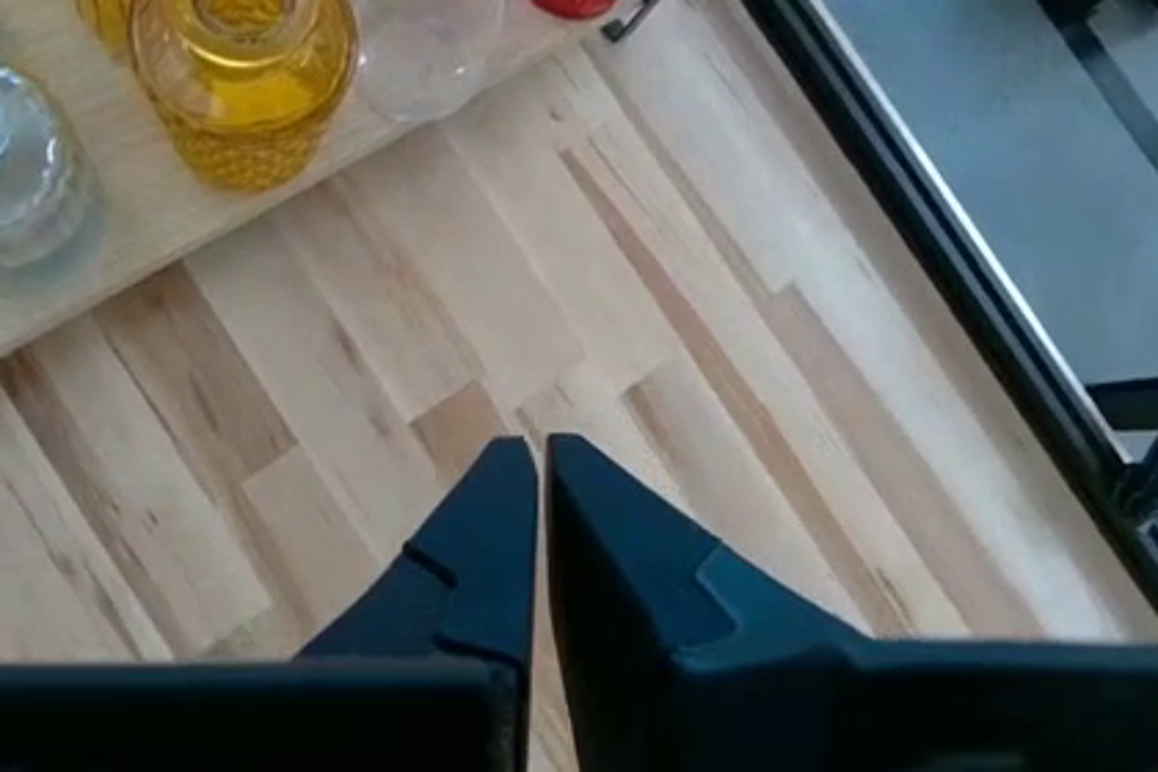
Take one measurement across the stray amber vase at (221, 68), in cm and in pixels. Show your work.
Physical span ≈ 7.0 cm
Edge pixels: (153, 103), (347, 5)
Span in the image = sqrt((347 - 153)^2 + (103 - 5)^2) = 217 px
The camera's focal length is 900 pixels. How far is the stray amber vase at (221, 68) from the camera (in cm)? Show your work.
Depth = focal length * physical span / span in the image = 900 * 7.0 / 217 = 29.0 cm
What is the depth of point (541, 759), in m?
0.39
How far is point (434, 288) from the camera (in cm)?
41.5
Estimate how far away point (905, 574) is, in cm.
44.0
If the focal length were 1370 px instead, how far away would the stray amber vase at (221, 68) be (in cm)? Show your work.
Depth = focal length * physical span / span in the image = 1370 * 7.0 / 217 = 44.2 cm
